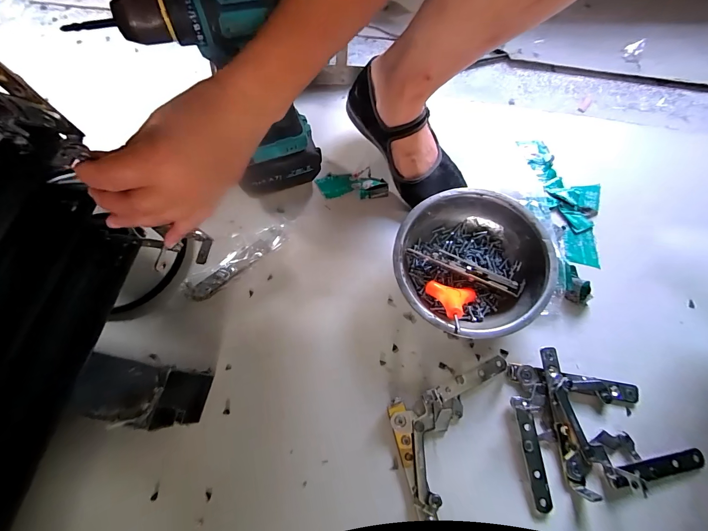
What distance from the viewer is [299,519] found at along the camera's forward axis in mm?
340

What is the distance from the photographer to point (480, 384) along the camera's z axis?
38.6 centimetres

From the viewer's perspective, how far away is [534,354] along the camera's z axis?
0.39m

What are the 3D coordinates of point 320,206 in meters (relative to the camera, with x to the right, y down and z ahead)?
(-0.050, -0.087, 0.491)

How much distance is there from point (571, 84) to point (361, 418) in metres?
0.64

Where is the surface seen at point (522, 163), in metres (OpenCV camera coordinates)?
(0.266, -0.161, 0.518)

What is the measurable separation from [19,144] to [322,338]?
321 millimetres

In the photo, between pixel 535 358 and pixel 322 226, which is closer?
pixel 535 358

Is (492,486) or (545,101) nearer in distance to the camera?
(492,486)

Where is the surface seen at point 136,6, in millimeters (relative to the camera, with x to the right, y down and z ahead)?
(-180, -215, 276)

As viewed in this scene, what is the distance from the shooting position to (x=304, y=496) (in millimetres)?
350

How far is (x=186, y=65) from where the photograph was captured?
66.9cm

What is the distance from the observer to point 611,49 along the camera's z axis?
602mm

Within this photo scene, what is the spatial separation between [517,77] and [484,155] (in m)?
0.16

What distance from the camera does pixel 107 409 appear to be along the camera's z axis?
30.2 centimetres

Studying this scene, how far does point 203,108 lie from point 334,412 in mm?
331

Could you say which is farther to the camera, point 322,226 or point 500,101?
point 500,101

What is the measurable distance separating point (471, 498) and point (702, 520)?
237mm

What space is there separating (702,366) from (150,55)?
1.05 metres

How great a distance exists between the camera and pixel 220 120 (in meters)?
0.23

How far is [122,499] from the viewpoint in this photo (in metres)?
0.36
